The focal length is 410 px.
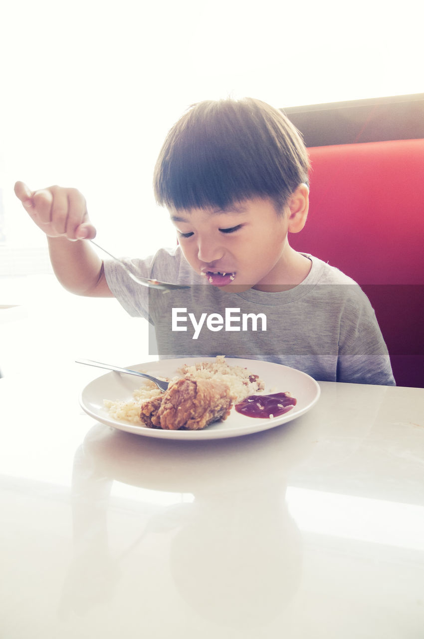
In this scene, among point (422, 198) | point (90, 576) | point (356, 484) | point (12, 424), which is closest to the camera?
point (90, 576)

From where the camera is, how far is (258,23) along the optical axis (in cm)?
250

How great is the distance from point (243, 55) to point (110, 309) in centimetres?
264

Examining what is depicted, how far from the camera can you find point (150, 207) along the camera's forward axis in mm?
3260

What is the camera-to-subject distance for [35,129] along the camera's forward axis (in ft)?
11.6

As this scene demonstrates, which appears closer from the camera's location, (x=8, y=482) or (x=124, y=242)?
(x=8, y=482)

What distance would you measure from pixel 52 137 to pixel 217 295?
3.17 meters

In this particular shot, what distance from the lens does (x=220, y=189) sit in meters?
0.78

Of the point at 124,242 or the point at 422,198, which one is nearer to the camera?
the point at 422,198

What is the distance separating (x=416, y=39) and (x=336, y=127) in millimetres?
1472

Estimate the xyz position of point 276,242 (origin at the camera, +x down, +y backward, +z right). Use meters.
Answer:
(-0.16, -0.87, 0.14)

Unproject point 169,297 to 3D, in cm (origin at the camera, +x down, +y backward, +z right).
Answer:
(-6, -112, -12)

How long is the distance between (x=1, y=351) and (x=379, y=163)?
3046 mm

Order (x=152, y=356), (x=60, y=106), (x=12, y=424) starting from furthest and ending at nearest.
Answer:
(x=60, y=106)
(x=152, y=356)
(x=12, y=424)

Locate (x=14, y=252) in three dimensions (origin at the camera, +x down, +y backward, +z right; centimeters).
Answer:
(-69, -420, -203)

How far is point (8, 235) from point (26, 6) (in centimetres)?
191

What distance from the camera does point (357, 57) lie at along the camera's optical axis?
2.26 meters

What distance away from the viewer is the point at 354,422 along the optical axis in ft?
1.80

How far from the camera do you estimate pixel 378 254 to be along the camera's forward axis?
1.13 metres

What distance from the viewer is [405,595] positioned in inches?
10.4

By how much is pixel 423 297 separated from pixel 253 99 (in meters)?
0.68

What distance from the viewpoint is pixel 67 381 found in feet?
2.40

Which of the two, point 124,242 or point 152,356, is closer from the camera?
point 152,356
